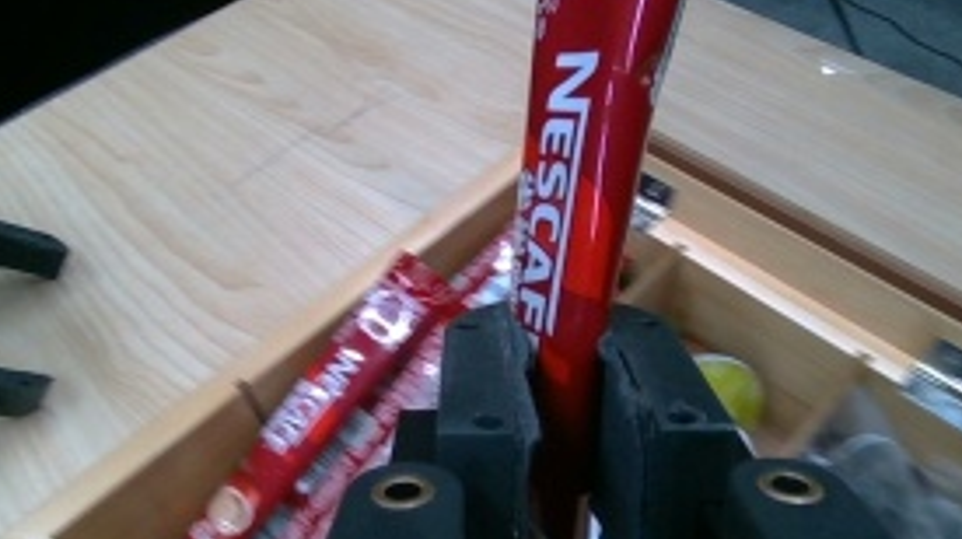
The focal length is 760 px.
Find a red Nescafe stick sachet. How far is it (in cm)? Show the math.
Location: (411, 299)
Edges: (274, 410), (323, 450)
Apparent size = √((323 - 274)² + (450 - 410)²) = 63 px
True size ≈ 2.2 cm
Distance = focal length × true size / apparent size = 760 × 2.2 / 63 = 26.5 cm
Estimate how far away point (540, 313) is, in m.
0.097
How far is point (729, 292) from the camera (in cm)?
25.8
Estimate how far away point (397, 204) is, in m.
0.389
